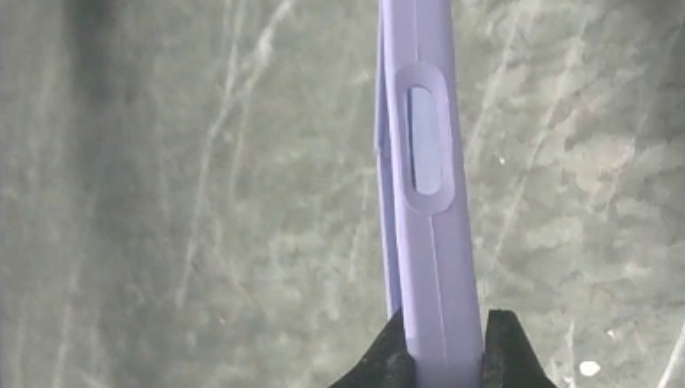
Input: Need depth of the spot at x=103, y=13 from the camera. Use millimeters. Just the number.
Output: 545
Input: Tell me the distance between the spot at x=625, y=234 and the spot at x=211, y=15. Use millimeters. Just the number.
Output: 279
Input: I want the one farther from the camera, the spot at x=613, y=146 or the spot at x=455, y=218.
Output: spot at x=613, y=146
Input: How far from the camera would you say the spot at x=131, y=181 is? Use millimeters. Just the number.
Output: 513
